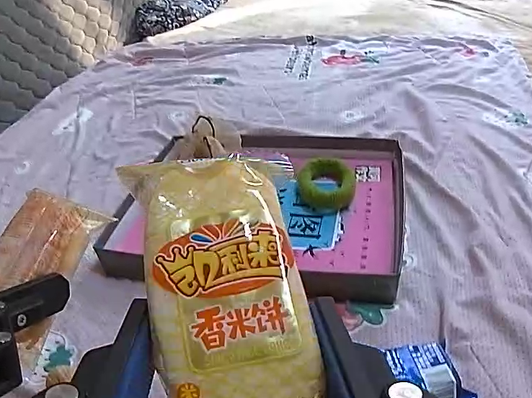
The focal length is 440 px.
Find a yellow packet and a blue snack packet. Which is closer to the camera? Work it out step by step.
Yellow packet: at (233, 334), depth ~ 9.7 cm
Blue snack packet: at (425, 363), depth ~ 27.6 cm
Depths: 9.7 < 27.6
Closer: yellow packet
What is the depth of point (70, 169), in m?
0.632
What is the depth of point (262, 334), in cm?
9.7
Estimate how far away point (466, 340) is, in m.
0.304
